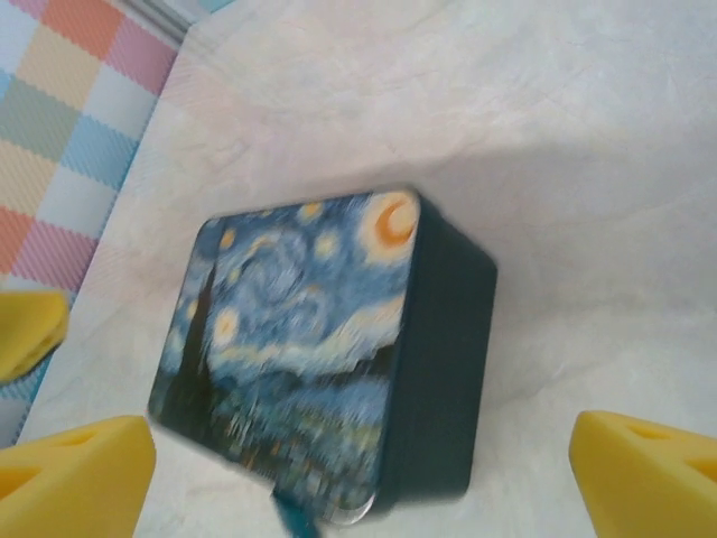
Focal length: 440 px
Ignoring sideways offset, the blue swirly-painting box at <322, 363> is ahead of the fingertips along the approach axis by 3 inches.
